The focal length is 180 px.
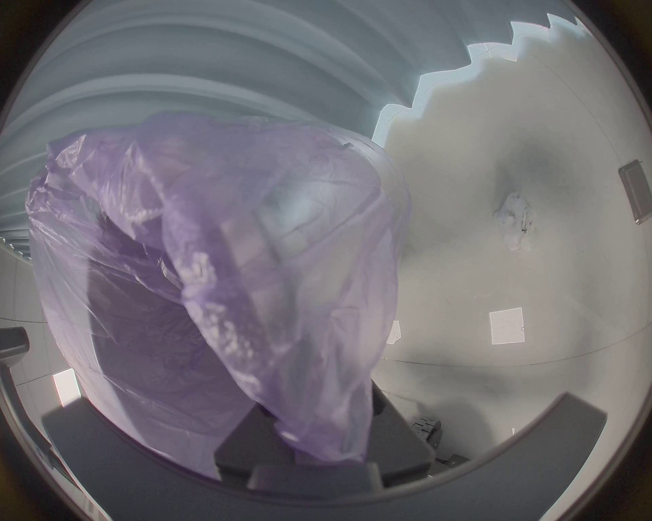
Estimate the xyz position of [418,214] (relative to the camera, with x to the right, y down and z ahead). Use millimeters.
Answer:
(259, -130, 453)

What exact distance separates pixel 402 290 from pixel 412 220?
0.21 meters

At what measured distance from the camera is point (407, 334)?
47.5cm

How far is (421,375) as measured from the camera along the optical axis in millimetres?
412

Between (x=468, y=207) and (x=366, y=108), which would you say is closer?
(x=468, y=207)

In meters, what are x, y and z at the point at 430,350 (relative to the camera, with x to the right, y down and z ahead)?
(0.284, 0.244, 0.406)

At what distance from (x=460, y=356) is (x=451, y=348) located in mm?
30

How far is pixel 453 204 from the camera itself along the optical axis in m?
0.37

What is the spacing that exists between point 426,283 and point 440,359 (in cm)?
21.0

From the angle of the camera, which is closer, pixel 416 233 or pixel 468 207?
pixel 468 207

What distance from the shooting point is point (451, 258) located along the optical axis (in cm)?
37.9

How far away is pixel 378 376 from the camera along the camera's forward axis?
1.761 ft

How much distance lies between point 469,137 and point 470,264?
31.7 cm

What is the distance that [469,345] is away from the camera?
32.1 centimetres

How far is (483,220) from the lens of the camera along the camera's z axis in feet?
1.02

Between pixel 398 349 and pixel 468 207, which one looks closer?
pixel 468 207

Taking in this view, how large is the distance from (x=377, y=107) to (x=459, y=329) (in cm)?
70.9

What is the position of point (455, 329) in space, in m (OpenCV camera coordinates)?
(0.320, 0.170, 0.356)

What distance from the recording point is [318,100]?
0.39 m

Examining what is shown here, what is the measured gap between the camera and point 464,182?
339mm

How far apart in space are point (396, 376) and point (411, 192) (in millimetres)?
572
